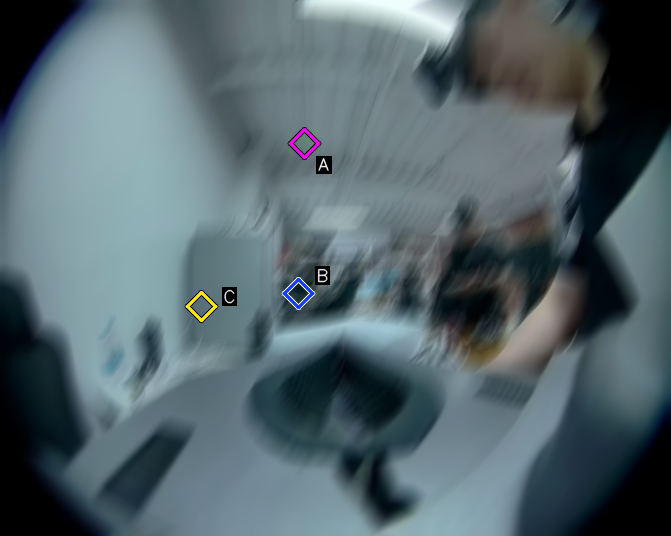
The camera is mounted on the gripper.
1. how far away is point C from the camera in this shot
about 0.74 m
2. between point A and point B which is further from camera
point B
